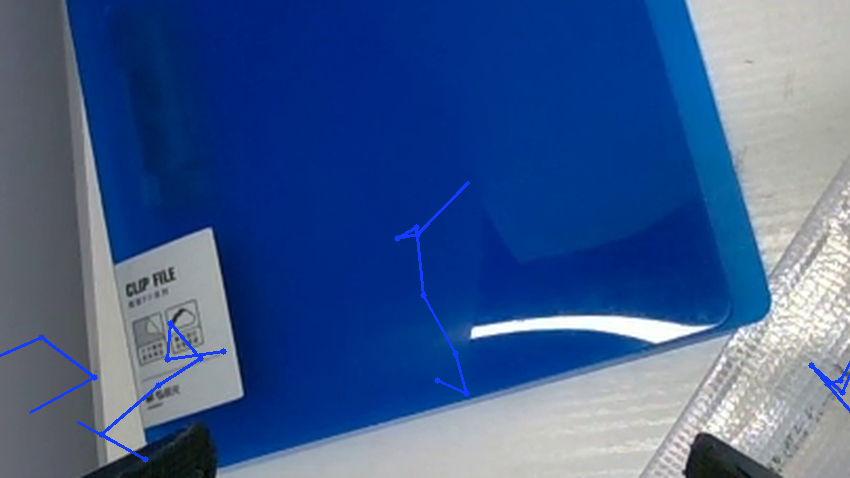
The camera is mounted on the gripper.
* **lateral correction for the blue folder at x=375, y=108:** 3.5 centimeters left
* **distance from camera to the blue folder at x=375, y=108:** 30.9 centimeters
